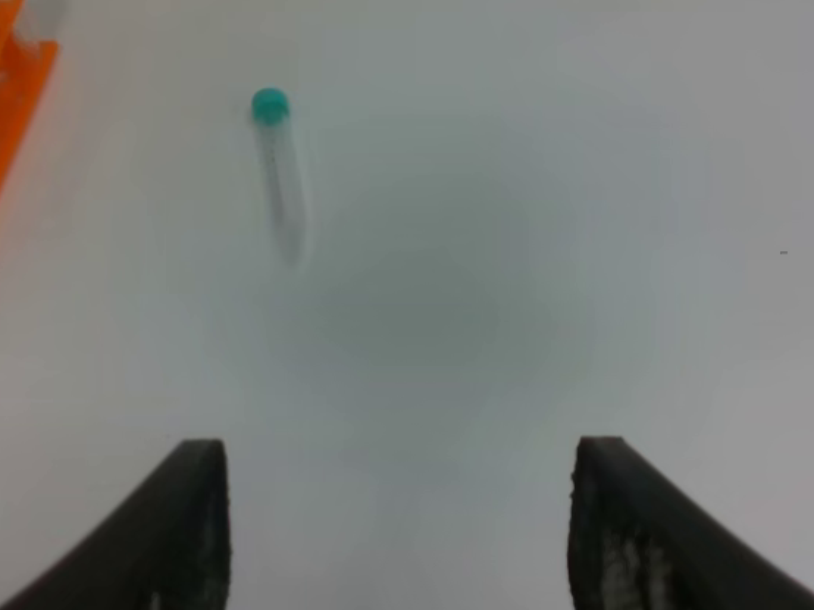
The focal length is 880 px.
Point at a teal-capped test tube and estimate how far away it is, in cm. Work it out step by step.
Location: (269, 105)
Edges: (265, 177), (299, 171)
Size in pixels = sqrt((299 - 265)^2 + (177 - 171)^2) = 35 px
Physical size ≈ 1.8 cm
Distance = focal length * physical size / size in pixels = 880 * 1.8 / 35 = 45.3 cm
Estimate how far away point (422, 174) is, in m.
0.445
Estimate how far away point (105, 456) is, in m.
0.362
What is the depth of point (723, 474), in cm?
34.6
